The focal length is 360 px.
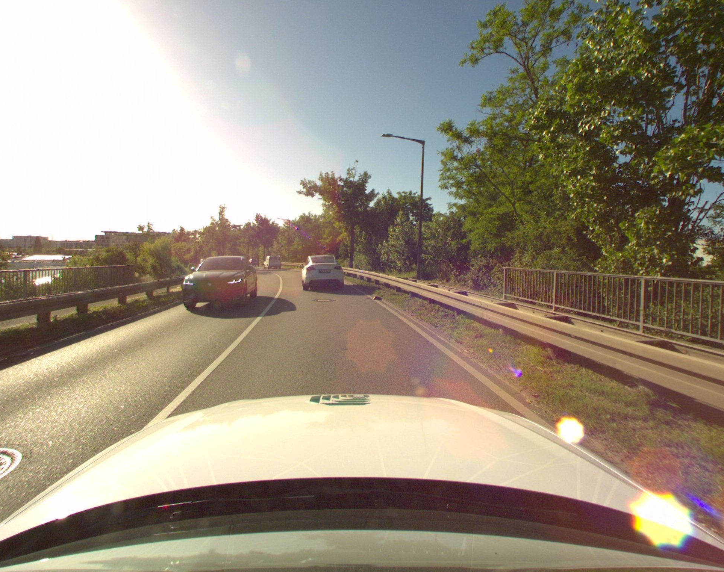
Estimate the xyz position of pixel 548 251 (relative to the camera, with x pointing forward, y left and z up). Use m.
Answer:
(11.59, -5.63, 1.07)

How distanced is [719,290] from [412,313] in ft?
17.6

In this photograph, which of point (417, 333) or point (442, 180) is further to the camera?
point (442, 180)

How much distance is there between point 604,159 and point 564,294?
3.65 meters

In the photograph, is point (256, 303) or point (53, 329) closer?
point (53, 329)

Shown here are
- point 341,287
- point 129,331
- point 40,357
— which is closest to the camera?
point 40,357

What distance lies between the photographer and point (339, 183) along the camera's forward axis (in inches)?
1053

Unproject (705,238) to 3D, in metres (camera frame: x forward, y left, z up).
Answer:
(13.03, -11.38, 1.62)

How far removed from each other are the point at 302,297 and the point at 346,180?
15260 mm

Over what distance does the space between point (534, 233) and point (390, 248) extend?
73.1 feet

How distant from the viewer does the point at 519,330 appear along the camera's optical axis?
5.24 metres

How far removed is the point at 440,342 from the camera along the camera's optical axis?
6.49 meters

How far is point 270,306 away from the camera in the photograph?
11.3 meters

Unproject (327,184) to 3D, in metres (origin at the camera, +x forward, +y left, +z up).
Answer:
(27.72, 2.78, 7.78)

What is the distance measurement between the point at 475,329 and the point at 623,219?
4.39 metres

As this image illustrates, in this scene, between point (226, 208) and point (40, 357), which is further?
point (226, 208)

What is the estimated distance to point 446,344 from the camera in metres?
6.37

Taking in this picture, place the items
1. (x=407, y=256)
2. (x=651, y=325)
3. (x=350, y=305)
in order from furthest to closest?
1. (x=407, y=256)
2. (x=350, y=305)
3. (x=651, y=325)

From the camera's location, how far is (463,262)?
57.6ft

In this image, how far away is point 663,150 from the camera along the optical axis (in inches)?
246

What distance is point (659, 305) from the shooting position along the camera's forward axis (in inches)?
254

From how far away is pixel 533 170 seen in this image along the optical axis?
14238mm

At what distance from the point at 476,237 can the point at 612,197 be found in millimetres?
7653
